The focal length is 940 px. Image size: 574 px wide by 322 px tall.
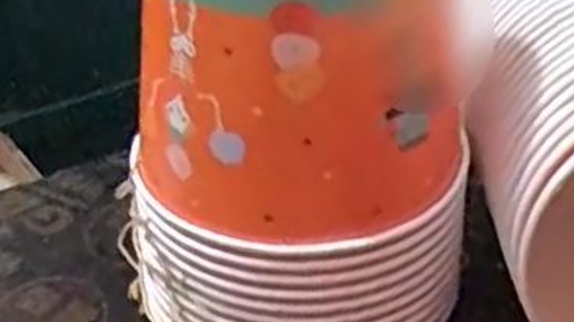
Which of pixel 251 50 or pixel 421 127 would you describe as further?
pixel 421 127

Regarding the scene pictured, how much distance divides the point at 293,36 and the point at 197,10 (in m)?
0.041

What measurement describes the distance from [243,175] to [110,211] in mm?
188

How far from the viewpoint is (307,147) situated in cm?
39.7

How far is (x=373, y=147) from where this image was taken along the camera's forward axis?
0.403 meters

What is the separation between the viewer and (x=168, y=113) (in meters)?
0.416

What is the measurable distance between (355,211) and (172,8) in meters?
0.118

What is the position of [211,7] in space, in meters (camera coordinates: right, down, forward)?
(-0.030, -0.062, 0.376)

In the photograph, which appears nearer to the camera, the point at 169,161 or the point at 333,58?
the point at 333,58

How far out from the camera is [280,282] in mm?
433

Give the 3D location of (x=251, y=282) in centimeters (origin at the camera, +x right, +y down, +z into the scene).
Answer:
(-1.7, 5.6, 43.9)

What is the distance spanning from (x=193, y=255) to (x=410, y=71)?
0.138 metres

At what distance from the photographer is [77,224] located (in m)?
0.580

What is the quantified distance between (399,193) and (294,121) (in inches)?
2.50

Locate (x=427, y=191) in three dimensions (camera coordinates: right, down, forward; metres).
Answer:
(0.063, 0.013, 0.435)

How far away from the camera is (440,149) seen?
0.431m

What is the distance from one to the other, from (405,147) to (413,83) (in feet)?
0.107

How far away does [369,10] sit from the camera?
373 mm

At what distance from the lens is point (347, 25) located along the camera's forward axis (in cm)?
37.3

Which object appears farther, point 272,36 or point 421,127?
point 421,127

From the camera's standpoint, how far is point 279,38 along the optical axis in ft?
1.222
